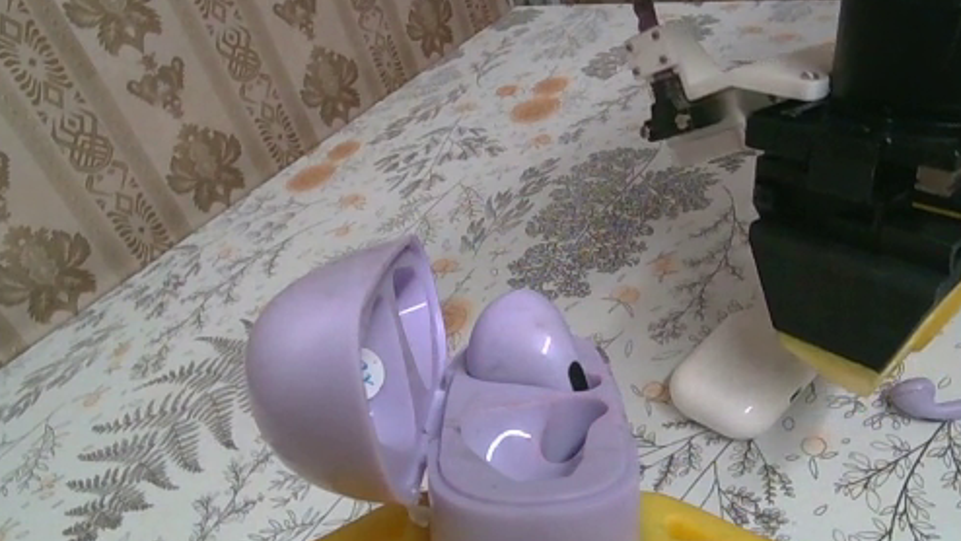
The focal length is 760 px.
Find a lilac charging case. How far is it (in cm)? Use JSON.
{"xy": [366, 405], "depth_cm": 6.4}
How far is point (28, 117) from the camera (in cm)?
50.3
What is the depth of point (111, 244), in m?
0.56
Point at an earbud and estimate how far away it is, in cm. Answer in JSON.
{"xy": [522, 345], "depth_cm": 8.8}
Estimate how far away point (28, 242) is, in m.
0.52
